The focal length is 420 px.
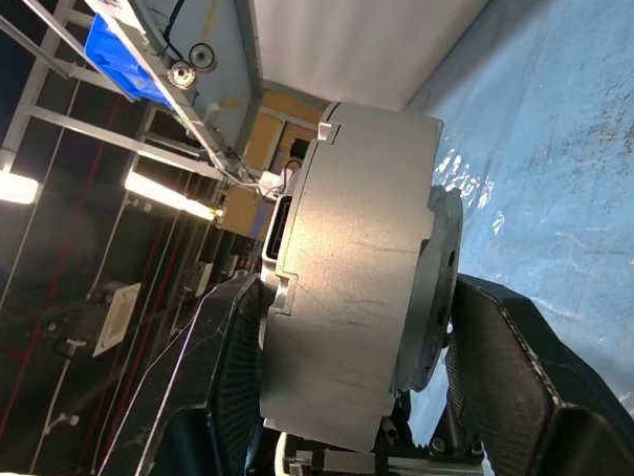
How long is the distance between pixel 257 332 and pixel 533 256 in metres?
0.268

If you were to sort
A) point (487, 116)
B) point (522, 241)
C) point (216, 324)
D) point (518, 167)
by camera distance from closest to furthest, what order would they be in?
1. point (216, 324)
2. point (522, 241)
3. point (518, 167)
4. point (487, 116)

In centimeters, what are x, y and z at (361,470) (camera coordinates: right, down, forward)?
(1.6, 8.6, 15.2)

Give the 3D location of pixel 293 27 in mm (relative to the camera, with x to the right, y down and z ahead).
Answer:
(-51, -467, 921)

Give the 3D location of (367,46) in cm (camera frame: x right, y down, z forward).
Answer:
(11.4, -43.3, 94.2)

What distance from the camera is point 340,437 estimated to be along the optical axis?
0.090 metres

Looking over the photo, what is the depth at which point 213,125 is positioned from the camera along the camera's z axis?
80.5 centimetres

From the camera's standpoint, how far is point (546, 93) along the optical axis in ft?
1.238

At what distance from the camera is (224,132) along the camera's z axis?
92.6 cm

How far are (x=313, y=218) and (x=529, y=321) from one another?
46 mm

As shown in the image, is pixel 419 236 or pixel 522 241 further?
pixel 522 241

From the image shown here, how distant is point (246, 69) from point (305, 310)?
3.384ft

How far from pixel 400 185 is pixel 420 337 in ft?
0.108

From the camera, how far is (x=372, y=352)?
0.273 ft

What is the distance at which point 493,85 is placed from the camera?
1.735 feet

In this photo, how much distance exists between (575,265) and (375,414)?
0.733ft

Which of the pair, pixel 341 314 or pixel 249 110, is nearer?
pixel 341 314

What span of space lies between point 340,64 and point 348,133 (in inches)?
39.92

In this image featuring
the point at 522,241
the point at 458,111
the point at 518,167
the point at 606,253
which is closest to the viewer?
the point at 606,253

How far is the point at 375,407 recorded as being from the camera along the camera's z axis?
0.276 feet

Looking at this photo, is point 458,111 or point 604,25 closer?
point 604,25

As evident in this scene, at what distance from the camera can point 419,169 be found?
93 millimetres

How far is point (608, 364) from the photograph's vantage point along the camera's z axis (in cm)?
20.6
